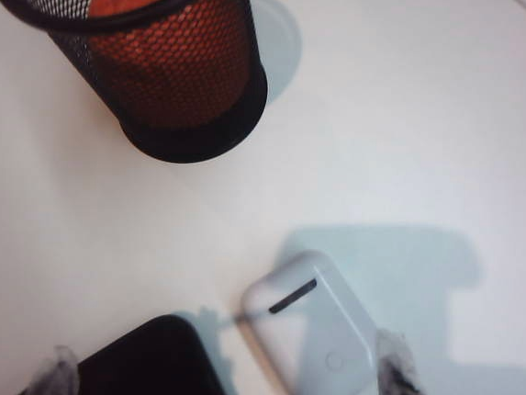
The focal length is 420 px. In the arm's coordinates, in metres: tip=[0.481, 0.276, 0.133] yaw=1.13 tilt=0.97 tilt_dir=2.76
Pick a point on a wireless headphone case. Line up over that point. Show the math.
Wireless headphone case: at (312, 328)
Going straight down, the gripper lands at: (262, 377)
Offset right in the image ≈ 0.022 m
Offset up in the image ≈ 0.017 m
Image right, in the arm's axes = (cos(yaw), sin(yaw)) = (cos(1.13), sin(1.13)) = (0.427, 0.904)
Image up, in the arm's axes = (-sin(yaw), cos(yaw)) = (-0.904, 0.427)
Move = offset right × image right + offset up × image up = 0.022 × (0.427, 0.904) + 0.017 × (-0.904, 0.427) = (-0.006, 0.027) m
Target = tip + move = (0.481, 0.276) + (-0.006, 0.027) = (0.475, 0.303) m
Length of the move = √((-0.006)² + 0.027²) = 0.028 m
Lined up before the move (within 0.02 m)? 0.028 ≥ 0.02, so no
